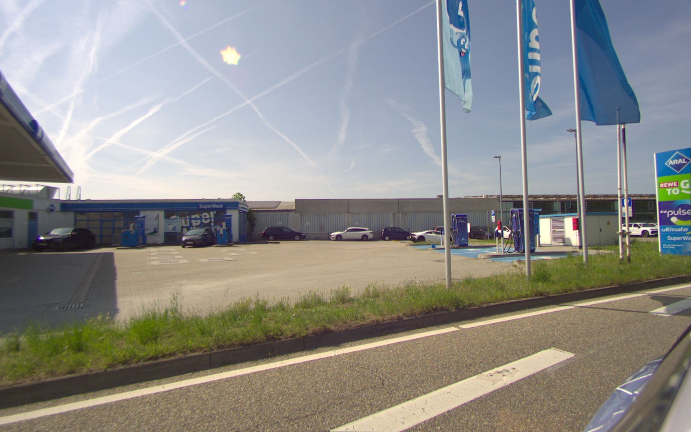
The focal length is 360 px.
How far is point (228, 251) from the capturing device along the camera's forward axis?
2260cm

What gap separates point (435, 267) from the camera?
14.1 meters

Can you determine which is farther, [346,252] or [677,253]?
[346,252]

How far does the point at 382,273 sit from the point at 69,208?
3091cm

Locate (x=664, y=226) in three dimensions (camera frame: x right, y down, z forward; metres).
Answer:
(11.89, 0.54, 13.13)

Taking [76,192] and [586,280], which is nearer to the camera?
[586,280]

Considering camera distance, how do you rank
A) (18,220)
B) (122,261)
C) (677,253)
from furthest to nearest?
(18,220), (122,261), (677,253)

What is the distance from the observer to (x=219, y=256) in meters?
19.0

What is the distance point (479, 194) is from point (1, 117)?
4962cm

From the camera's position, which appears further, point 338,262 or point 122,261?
point 122,261

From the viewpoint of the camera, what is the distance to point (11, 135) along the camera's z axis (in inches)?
537

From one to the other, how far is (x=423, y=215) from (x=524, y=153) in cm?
3490

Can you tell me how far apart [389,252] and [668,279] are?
15271mm

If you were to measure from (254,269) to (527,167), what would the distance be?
9951 mm

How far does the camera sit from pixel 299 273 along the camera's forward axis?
12282 millimetres

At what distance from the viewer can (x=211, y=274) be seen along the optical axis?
503 inches

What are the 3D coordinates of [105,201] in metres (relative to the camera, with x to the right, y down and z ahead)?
(-20.32, -0.89, 30.93)

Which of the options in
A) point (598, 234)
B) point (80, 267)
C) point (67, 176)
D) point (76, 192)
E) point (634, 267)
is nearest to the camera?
point (634, 267)

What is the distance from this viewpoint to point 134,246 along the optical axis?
92.3 feet

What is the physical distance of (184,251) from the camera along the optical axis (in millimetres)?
23666

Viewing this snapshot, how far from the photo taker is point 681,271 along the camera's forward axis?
8.74 metres

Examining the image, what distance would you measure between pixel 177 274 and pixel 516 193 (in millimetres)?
42249

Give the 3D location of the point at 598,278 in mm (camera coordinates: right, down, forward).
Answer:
(5362, 1328, 7445)
